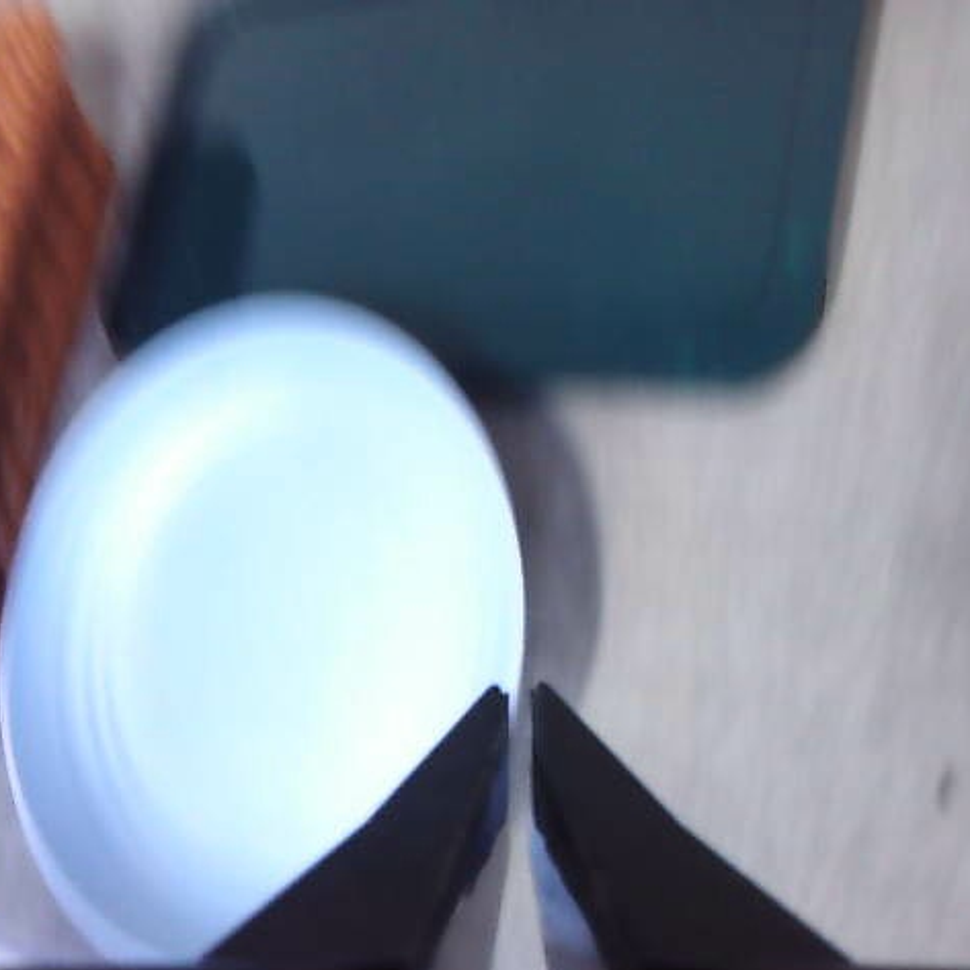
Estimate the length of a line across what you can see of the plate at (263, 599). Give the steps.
Real size ≈ 16.7 cm
Edge pixels: (13, 782), (470, 408)
Apparent size = √((470 − 13)² + (782 − 408)²) = 591 px
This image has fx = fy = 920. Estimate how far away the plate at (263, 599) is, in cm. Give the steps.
Distance = focal length × real size / apparent size = 920 × 16.7 / 591 = 26.0 cm
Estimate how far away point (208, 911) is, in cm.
24.7
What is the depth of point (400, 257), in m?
0.301
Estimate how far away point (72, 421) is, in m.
0.360
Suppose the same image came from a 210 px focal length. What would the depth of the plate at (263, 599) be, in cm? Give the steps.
Distance = focal length × real size / apparent size = 210 × 16.7 / 591 = 5.9 cm
